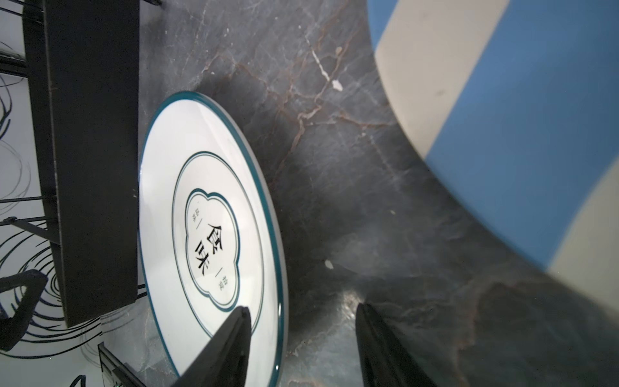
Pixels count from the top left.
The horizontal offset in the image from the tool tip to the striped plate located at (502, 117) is 0.057 m to the right.
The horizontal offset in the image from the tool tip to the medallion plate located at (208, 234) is 0.068 m to the left.
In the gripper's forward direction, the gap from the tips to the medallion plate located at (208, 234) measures 0.069 m.
